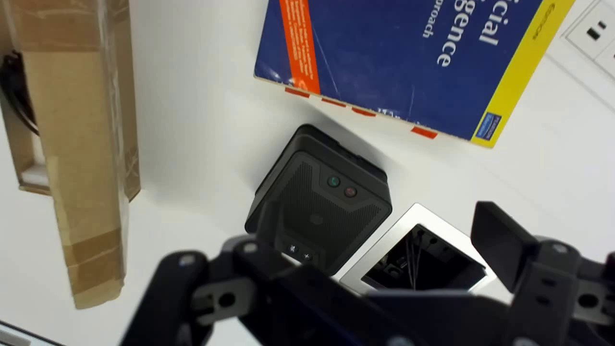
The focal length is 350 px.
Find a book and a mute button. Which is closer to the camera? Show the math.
Book: pixel (394, 63), depth: about 31.7 cm
Mute button: pixel (293, 248), depth: about 37.8 cm
Depths: 31.7 < 37.8
Closer to the camera: book
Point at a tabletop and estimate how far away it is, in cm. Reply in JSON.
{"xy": [192, 158], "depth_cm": 42.2}
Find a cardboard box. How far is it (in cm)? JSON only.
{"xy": [79, 168], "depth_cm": 24.2}
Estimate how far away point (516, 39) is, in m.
0.302
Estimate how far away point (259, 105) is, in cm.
38.7
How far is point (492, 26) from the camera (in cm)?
30.0
